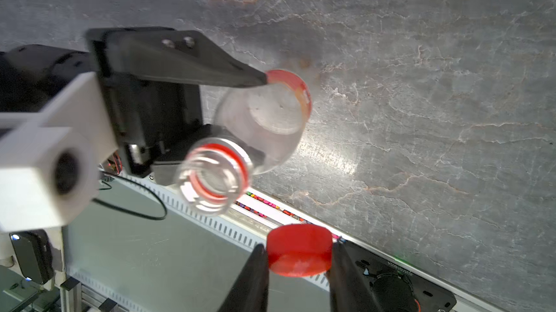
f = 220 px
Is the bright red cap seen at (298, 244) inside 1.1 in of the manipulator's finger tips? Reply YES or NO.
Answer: YES
